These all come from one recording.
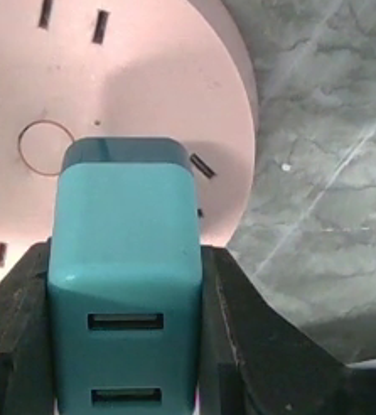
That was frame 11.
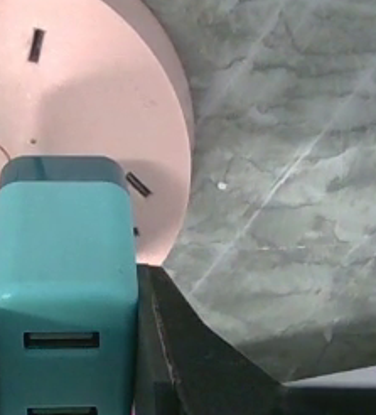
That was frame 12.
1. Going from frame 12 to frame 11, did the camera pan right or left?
Left.
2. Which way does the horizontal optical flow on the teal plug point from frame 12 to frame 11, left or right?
Right.
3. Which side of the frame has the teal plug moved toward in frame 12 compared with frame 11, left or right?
Left.
